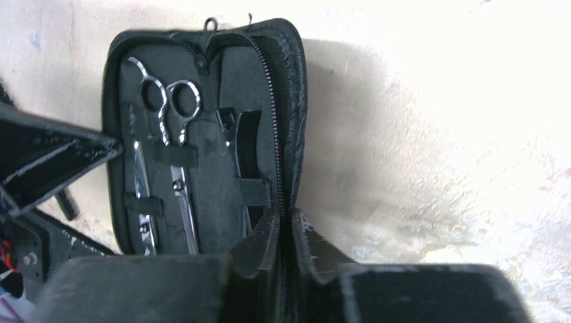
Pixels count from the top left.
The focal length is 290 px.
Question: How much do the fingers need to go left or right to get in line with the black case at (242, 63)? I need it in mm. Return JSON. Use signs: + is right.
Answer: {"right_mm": -27}

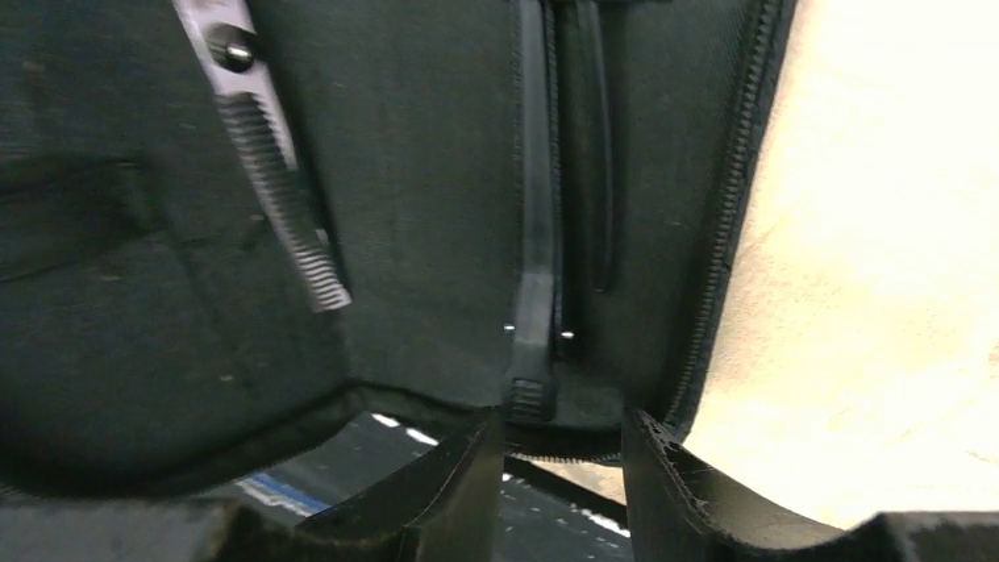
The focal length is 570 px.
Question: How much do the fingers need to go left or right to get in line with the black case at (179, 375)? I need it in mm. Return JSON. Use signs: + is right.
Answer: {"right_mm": -95}

